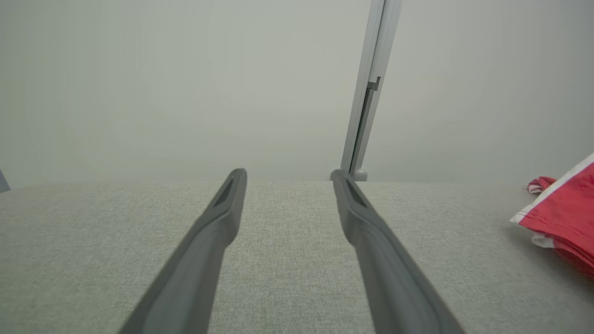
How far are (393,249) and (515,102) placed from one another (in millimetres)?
849

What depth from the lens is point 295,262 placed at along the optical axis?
0.21m

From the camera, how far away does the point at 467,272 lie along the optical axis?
0.21m

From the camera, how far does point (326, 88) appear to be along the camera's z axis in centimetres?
57.2

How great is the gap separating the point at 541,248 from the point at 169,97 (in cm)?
70.4

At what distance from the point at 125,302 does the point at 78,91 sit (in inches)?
23.50

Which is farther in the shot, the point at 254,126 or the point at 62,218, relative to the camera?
the point at 254,126

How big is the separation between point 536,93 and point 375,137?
479 millimetres

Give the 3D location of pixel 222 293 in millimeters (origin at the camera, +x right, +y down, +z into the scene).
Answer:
(-58, 105, 177)

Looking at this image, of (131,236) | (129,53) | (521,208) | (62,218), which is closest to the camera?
(131,236)

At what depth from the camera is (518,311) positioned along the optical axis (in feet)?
0.57

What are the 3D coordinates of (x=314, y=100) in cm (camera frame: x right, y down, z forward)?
(4.7, -15.1, 58.3)

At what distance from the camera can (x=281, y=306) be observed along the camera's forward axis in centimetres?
17.0

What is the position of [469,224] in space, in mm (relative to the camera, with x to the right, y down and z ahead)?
(213, 80, 275)

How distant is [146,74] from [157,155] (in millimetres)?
210

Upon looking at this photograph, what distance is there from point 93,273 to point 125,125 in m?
0.50

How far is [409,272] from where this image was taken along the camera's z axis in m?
0.06

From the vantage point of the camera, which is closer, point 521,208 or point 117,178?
point 521,208

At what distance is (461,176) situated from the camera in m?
0.73

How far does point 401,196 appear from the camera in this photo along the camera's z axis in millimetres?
331

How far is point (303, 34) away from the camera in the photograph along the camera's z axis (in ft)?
1.69

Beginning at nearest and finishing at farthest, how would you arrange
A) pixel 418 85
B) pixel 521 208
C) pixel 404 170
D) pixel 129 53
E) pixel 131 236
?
pixel 131 236
pixel 521 208
pixel 129 53
pixel 418 85
pixel 404 170
